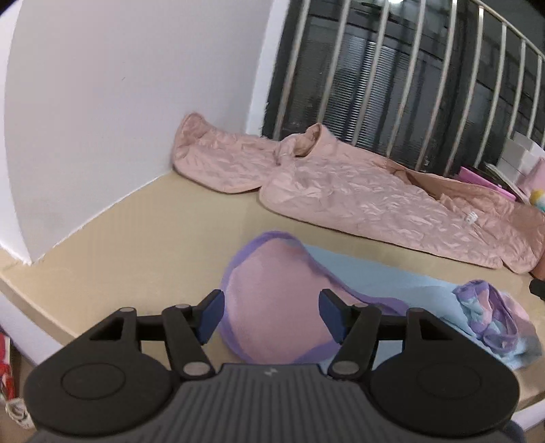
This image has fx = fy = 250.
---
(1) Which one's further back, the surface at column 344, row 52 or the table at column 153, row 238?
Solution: the surface at column 344, row 52
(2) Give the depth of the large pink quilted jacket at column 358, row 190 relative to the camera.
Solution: 20.6 inches
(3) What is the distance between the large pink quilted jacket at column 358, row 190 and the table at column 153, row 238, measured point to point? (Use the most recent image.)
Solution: 16.7 inches
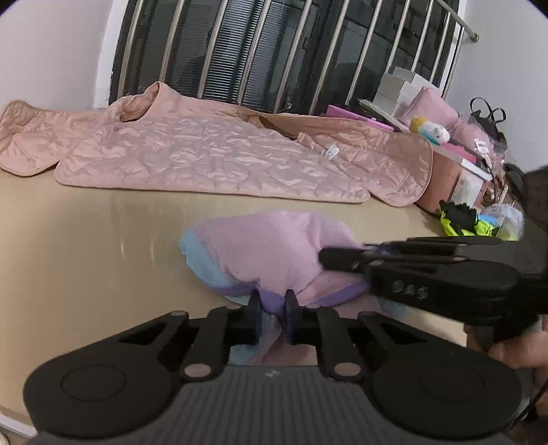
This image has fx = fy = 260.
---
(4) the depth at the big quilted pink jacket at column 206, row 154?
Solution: 16.1 inches
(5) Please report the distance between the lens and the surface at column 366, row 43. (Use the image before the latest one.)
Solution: 25.8 inches
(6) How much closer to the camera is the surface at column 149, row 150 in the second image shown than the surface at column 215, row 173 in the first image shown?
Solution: 2.7 inches
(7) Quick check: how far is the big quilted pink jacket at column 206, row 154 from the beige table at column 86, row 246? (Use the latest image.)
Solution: 10.9 inches
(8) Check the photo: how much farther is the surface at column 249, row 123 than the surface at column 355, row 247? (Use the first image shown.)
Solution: 23.7 inches
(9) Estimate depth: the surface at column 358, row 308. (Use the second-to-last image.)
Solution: 3.8 inches
